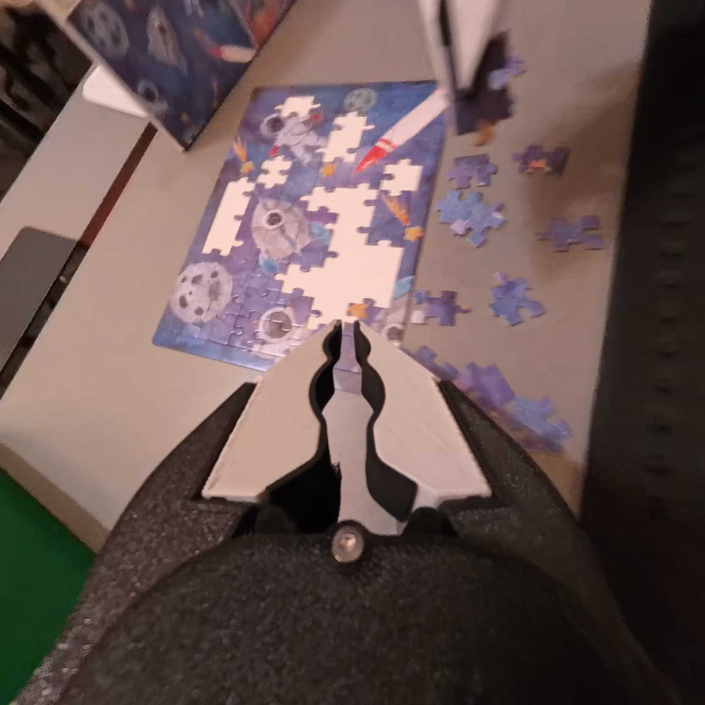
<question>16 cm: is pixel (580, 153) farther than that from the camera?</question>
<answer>Yes.</answer>
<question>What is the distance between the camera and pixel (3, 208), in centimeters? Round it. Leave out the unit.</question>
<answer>36</answer>
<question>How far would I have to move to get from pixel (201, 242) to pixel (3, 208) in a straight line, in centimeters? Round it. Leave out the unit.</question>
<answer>30</answer>
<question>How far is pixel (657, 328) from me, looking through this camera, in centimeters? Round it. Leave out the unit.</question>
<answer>17</answer>
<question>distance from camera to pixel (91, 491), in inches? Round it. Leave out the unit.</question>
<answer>9</answer>
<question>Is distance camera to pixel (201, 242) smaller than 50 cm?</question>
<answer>Yes.</answer>
